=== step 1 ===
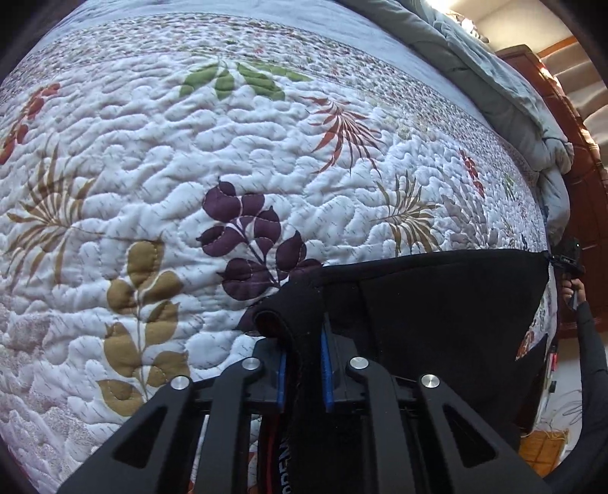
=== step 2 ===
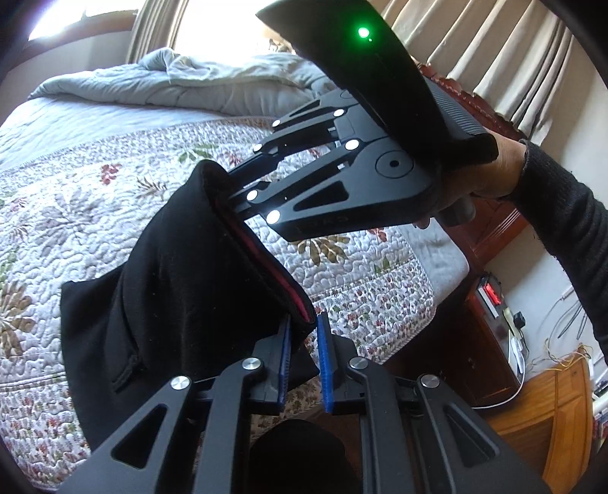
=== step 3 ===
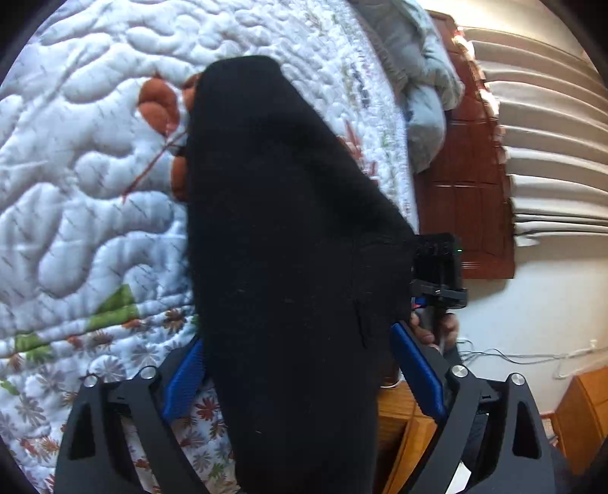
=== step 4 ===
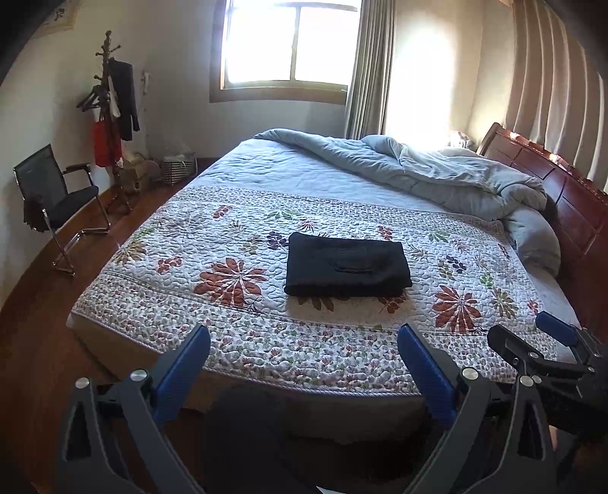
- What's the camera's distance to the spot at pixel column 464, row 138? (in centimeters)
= 162.0
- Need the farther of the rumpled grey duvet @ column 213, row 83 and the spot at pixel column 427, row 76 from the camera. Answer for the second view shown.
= spot at pixel column 427, row 76
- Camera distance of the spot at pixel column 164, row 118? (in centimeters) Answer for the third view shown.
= 6.7
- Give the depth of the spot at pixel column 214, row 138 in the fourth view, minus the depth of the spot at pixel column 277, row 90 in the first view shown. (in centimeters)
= 201.3
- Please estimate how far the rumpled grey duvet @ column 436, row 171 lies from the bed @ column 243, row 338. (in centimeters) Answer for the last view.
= 120.5
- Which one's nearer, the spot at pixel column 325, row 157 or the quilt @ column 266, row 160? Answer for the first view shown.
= quilt @ column 266, row 160
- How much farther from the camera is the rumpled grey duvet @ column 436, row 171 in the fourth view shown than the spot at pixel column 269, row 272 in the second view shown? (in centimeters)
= 91.8
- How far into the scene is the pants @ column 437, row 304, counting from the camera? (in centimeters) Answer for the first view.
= 17.2
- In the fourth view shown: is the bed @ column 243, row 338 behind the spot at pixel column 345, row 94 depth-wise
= No.
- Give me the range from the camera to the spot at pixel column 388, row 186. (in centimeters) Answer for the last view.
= 119.6
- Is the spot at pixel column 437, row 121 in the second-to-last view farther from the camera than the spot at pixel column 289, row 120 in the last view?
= No.
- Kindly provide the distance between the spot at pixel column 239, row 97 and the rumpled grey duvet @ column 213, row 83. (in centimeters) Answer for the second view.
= 12.1
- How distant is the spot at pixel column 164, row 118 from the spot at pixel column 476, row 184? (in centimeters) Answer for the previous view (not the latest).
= 127.0
